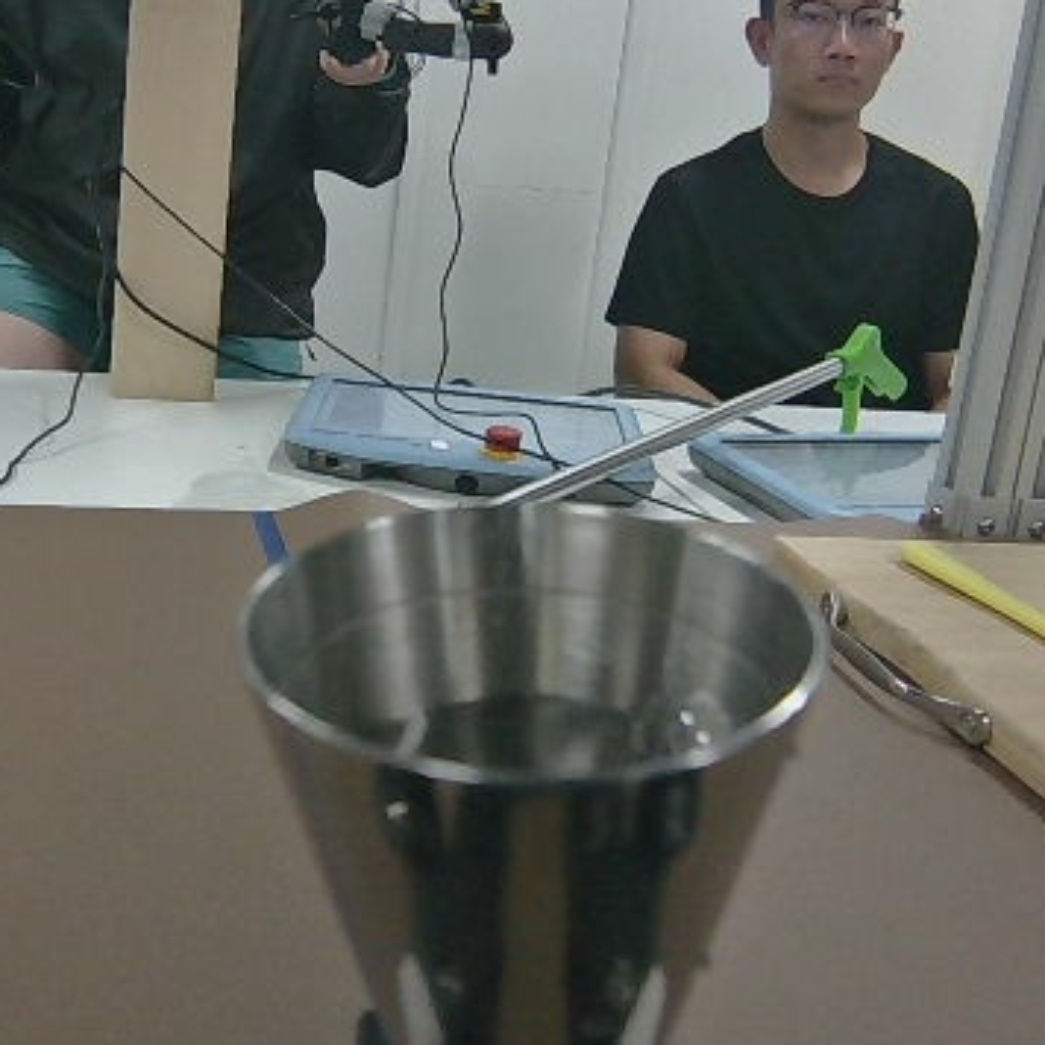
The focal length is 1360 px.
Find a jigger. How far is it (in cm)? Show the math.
Position in the image: (573, 855)
Endpoints: (289, 779), (773, 779)
Span in the image = 773 - 289 = 484 px
True span ≈ 7.3 cm
Distance = focal length * true span / span in the image = 1360 * 7.3 / 484 = 20.5 cm
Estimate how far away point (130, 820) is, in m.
0.395
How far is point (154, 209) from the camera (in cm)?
121.4
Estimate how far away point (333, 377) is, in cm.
126.7
